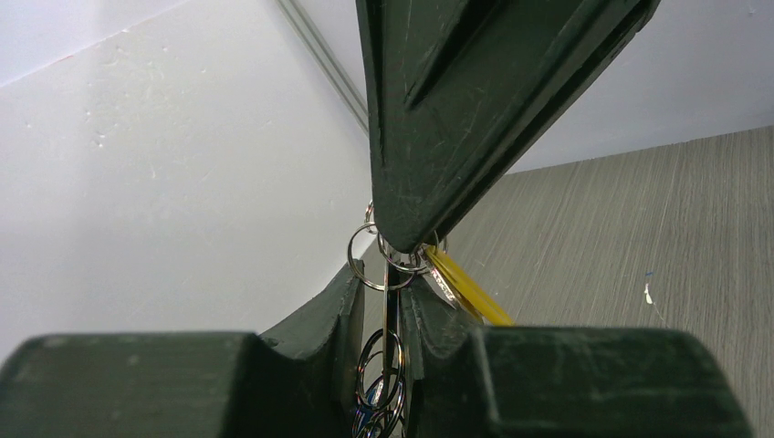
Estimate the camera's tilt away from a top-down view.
66 deg
